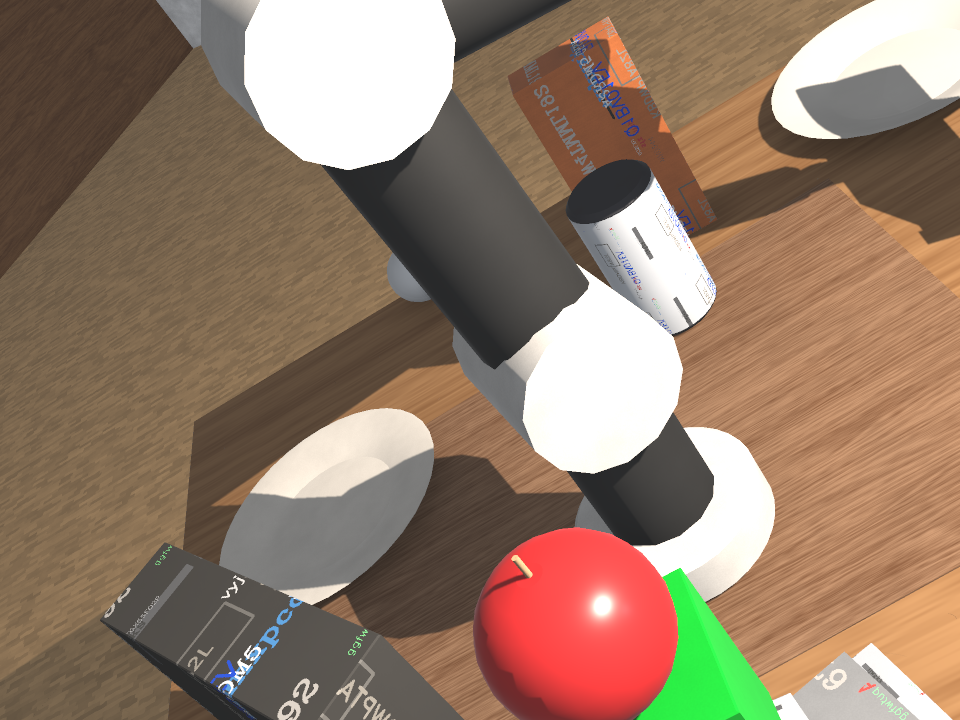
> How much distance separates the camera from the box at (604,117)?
897 mm
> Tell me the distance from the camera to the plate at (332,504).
949 mm
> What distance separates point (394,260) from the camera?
1081 mm
